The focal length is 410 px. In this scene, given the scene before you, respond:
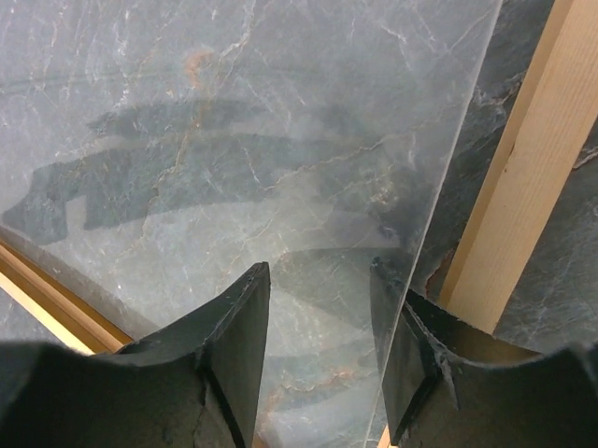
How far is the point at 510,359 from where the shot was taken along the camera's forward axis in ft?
0.210

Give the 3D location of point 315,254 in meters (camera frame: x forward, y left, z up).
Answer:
(0.166, -0.007, -0.012)

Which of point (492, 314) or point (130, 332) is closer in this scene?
point (492, 314)

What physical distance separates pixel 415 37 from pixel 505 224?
6.4 centimetres

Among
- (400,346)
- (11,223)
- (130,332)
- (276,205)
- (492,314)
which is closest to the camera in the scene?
(400,346)

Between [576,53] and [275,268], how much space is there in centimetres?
13.2

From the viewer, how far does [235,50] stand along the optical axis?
16.3cm

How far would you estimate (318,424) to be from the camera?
19.0cm

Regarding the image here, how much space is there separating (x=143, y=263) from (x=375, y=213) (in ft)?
0.498

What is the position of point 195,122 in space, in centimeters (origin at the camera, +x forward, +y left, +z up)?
(18.6, 4.6, 4.6)

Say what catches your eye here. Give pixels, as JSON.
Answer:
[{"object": "clear sheet", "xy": [211, 121]}]

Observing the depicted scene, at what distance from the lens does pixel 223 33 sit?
16.5cm

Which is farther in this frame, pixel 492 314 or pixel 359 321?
pixel 359 321

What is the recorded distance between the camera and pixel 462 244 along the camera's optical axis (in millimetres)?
116

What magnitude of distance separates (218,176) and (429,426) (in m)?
0.146

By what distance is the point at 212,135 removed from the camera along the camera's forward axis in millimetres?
182

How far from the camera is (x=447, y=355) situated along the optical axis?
0.064m

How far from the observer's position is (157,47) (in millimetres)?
188
